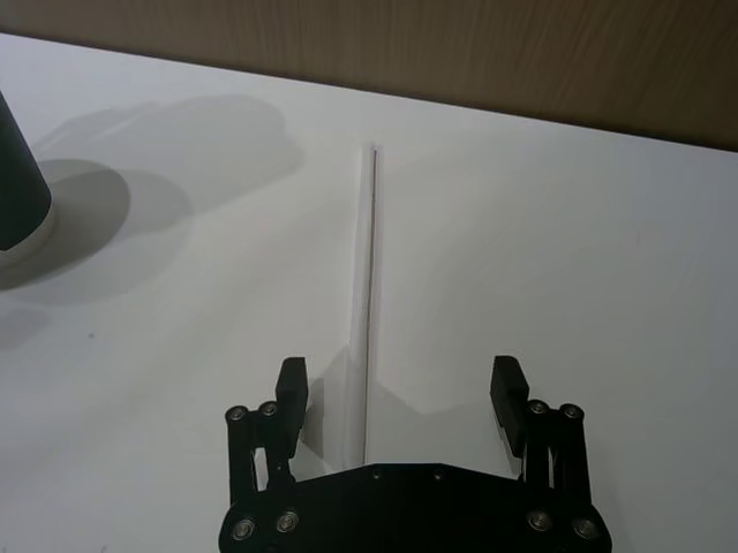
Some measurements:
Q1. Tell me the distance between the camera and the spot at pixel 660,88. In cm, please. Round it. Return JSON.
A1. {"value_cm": 28}

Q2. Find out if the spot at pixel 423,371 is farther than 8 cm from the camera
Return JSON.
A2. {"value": true}

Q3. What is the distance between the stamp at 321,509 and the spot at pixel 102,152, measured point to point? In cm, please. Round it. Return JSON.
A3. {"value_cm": null}

